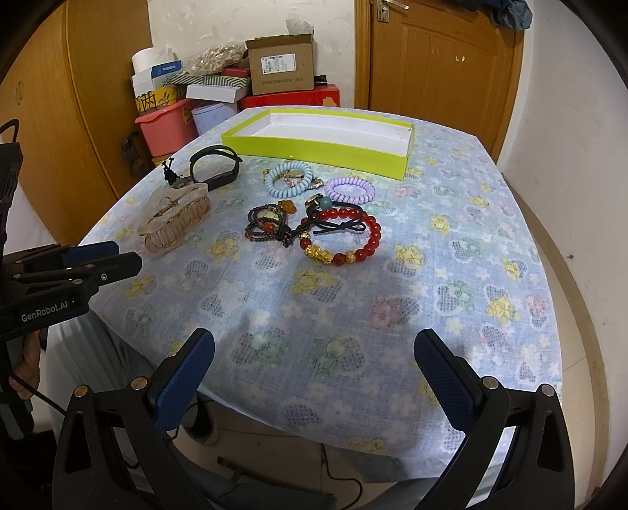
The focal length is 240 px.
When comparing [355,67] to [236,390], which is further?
[355,67]

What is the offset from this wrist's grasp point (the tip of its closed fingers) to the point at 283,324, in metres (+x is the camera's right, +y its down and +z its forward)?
(-0.021, 0.004, 0.030)

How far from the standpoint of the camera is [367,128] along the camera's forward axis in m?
0.365

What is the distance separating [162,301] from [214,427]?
52.9 cm

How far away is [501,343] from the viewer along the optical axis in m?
0.135

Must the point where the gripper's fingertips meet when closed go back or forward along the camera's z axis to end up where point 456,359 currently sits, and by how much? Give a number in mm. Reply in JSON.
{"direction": "back", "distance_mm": 55}

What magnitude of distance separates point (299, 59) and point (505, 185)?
32.72 inches

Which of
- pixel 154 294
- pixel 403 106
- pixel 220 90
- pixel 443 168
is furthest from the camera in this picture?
pixel 403 106

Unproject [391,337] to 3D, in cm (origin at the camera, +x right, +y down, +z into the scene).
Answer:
(5.2, 4.9, 15.0)

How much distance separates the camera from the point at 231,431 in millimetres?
490

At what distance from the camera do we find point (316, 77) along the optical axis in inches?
32.58

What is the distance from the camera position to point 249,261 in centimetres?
19.5

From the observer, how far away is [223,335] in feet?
0.503

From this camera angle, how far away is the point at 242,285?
0.180 meters

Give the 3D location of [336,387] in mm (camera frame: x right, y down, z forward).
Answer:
(14, 73, 130)

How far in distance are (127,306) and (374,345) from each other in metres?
0.205

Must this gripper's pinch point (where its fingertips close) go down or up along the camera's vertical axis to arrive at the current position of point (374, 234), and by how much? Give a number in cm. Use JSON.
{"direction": "up", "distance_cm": 6.1}

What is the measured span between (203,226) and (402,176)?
9.20 inches

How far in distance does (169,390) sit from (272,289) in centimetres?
12.0

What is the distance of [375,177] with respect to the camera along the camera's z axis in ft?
0.901

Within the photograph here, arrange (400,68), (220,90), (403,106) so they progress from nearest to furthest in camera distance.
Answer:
(220,90)
(400,68)
(403,106)

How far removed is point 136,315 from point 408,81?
3.995 feet

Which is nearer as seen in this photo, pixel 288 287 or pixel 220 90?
pixel 288 287

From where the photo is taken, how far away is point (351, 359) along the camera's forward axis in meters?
0.142

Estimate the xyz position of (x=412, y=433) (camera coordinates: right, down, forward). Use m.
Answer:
(0.058, 0.099, 0.107)

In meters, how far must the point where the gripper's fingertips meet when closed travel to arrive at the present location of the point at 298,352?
0.028

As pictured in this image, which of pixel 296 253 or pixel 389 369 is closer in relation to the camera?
pixel 389 369
